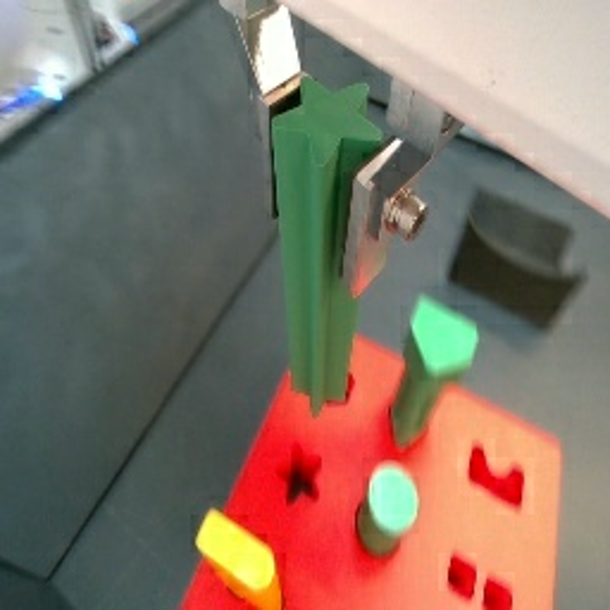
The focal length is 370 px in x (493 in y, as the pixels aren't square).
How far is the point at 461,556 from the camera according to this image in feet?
0.89

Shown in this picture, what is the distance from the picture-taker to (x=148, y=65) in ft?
1.26

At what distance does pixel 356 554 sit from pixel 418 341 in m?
0.13

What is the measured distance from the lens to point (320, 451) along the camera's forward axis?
30.6 cm

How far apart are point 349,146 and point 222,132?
35.1cm

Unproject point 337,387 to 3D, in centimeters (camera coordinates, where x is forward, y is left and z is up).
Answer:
(21.1, -2.2, -3.4)

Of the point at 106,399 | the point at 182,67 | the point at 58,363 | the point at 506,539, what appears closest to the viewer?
the point at 506,539

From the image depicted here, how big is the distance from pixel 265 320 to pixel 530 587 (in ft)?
0.97

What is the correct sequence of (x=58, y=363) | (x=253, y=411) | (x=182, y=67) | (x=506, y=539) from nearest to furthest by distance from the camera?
(x=506, y=539) < (x=58, y=363) < (x=253, y=411) < (x=182, y=67)

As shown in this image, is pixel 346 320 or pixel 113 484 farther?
pixel 113 484

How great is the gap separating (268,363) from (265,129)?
0.28 meters

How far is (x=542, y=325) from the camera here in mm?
420

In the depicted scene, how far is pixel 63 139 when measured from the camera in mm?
329

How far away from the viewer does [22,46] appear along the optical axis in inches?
20.78

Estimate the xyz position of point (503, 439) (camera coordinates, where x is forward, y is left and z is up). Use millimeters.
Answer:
(311, -173, -83)

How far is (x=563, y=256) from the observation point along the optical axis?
1.488ft

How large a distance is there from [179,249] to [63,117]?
0.13 metres

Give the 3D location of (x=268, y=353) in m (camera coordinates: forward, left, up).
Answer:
(0.408, 0.032, -0.038)

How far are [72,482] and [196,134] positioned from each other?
28.8 cm

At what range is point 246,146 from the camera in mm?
459

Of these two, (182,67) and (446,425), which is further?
(182,67)

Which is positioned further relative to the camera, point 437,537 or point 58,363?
point 58,363

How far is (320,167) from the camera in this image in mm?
117
